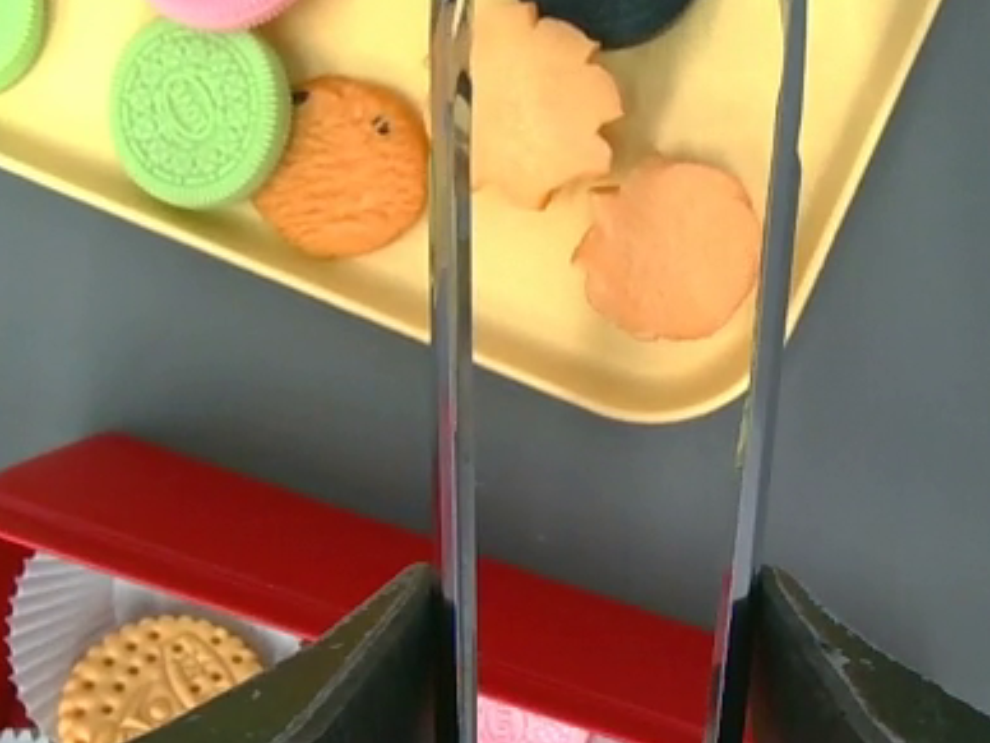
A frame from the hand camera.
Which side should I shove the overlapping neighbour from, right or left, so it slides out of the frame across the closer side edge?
left

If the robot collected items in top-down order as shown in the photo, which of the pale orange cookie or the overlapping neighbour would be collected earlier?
the pale orange cookie

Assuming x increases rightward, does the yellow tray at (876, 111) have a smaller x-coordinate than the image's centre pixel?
no

